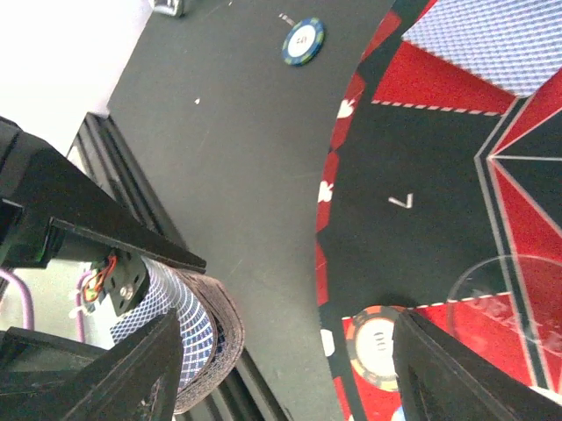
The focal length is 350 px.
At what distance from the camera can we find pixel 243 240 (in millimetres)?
279

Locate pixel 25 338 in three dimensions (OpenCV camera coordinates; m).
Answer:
(-0.101, 0.051, 0.137)

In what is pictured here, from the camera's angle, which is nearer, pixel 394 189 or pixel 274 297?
pixel 394 189

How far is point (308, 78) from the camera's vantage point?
0.885 ft

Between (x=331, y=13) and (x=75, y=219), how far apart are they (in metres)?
0.251

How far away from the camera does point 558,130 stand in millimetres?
156

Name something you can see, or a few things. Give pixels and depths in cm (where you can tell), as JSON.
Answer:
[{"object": "red-and-grey chip", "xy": [375, 346], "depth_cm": 17.5}, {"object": "clear dealer disc", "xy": [500, 298]}]

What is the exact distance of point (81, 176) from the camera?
107 millimetres

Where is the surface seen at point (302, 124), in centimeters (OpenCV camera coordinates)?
(1.9, -6.6, 26.3)

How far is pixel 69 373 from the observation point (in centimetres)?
12.0

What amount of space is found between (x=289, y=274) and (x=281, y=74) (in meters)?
0.169

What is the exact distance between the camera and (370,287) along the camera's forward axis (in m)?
0.198

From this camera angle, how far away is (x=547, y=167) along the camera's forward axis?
155mm

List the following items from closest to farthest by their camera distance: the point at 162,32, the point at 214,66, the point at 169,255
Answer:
the point at 169,255 → the point at 214,66 → the point at 162,32

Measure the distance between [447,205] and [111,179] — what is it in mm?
426

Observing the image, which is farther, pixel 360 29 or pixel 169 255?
pixel 360 29

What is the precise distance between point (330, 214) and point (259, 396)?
0.135m

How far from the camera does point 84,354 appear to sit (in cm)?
13.8
